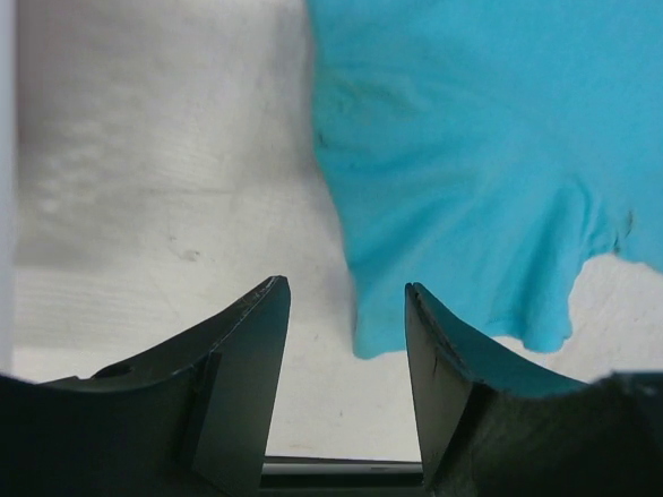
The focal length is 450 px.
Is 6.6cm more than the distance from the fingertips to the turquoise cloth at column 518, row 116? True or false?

false

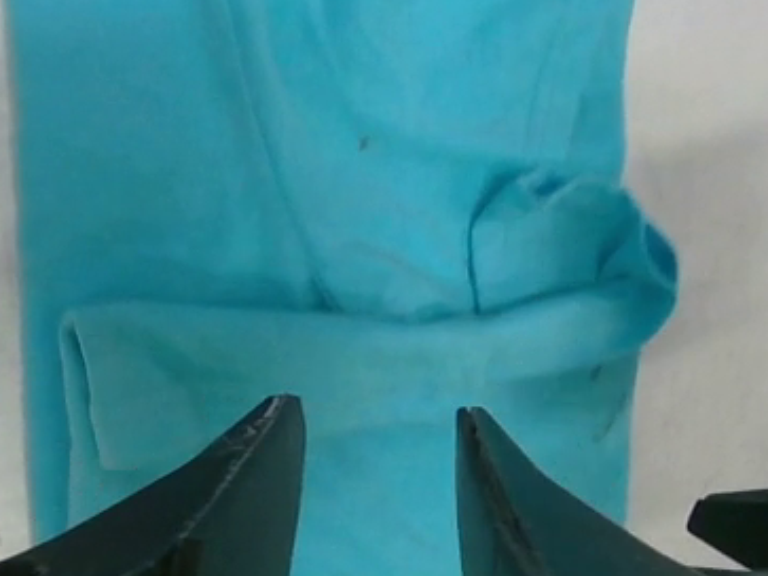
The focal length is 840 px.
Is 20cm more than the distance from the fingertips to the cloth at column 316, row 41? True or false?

true

